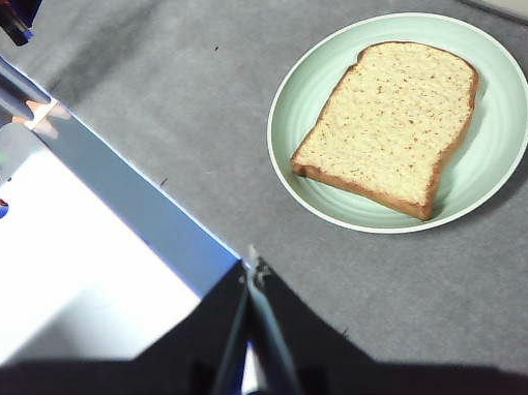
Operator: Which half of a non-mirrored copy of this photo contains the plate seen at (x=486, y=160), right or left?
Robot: right
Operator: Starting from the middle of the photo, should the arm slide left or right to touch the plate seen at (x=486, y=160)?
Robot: right
